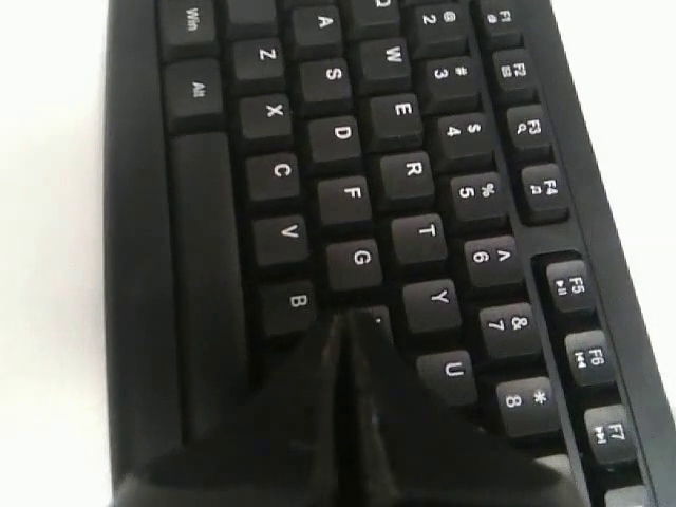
Question: If I'm the end effector, what's the offset to the keyboard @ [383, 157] from my fingertips?
Answer: Move the gripper 1.3 cm right, 4.1 cm up and 4.9 cm forward.

